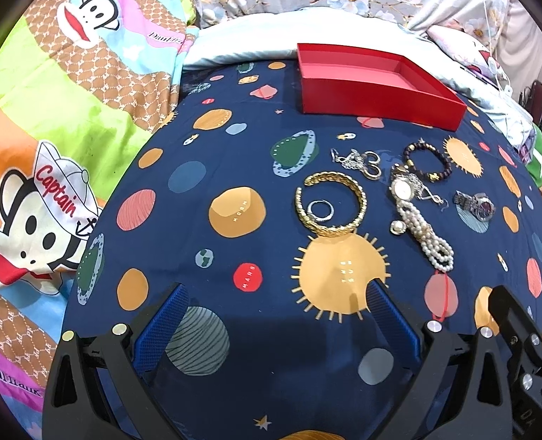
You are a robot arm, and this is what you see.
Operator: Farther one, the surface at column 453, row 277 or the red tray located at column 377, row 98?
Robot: the red tray located at column 377, row 98
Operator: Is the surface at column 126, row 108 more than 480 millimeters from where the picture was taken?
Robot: no
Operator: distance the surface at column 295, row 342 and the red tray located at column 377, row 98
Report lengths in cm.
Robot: 26.2 centimeters
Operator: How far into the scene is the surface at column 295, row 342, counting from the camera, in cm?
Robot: 11.6 centimeters
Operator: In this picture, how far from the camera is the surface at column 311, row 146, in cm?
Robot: 20.6 centimeters
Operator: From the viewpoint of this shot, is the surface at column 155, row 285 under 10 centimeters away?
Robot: no
